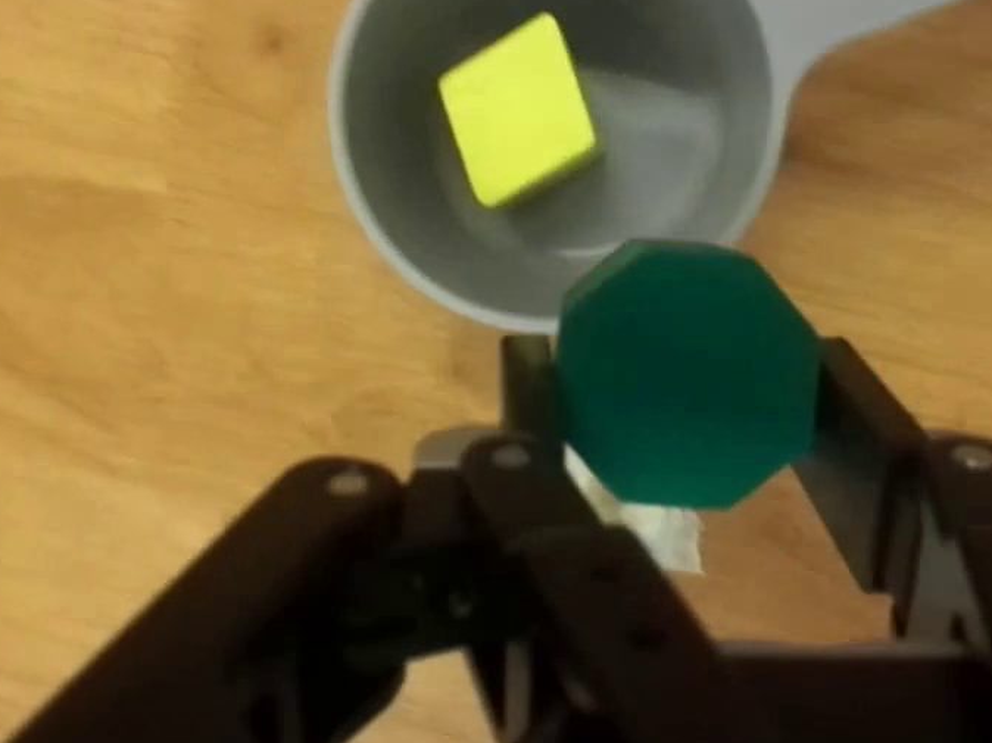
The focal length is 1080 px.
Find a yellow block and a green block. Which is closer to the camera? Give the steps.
Yellow block: at (515, 111), depth ~ 22.5 cm
Green block: at (688, 383), depth ~ 15.5 cm
Compare the depths: 15.5 < 22.5
Closer to the camera: green block
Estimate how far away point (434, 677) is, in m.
0.277
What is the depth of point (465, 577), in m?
0.119
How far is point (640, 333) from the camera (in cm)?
15.6
